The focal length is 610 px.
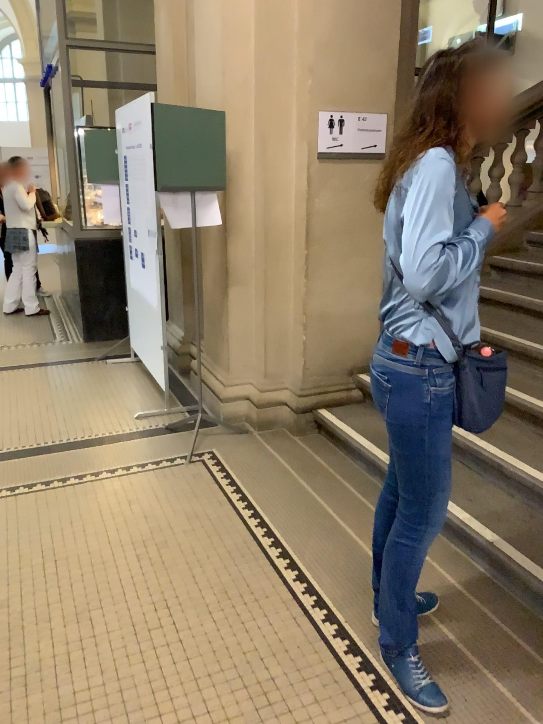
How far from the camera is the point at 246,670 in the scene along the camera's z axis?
190 centimetres

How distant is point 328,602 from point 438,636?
1.30 feet

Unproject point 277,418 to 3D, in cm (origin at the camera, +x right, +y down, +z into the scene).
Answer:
(3, 37, 377)

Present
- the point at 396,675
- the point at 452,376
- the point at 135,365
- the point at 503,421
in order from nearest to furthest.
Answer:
1. the point at 452,376
2. the point at 396,675
3. the point at 503,421
4. the point at 135,365

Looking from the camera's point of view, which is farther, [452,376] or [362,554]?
[362,554]

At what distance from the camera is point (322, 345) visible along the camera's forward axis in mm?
3611

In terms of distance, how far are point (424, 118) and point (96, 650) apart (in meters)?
1.90

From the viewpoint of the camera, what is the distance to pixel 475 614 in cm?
216

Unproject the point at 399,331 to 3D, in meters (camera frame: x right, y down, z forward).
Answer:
(0.34, -0.08, 1.62)

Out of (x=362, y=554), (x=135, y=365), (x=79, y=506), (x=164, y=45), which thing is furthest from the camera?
(x=135, y=365)

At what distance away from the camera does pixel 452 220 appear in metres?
1.48

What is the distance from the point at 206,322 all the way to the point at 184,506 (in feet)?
5.30

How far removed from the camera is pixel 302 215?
11.2ft

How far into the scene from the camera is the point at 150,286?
387 centimetres

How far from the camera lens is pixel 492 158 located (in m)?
4.43

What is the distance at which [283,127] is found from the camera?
333 cm

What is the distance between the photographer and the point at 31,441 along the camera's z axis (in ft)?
11.6

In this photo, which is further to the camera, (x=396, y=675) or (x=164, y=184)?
(x=164, y=184)

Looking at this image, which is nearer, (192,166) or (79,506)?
(79,506)

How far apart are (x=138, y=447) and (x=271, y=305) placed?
3.74ft

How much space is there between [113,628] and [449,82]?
198cm

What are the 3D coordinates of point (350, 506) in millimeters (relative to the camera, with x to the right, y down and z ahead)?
(369, 693, 2863)

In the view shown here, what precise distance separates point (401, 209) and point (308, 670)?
4.68ft
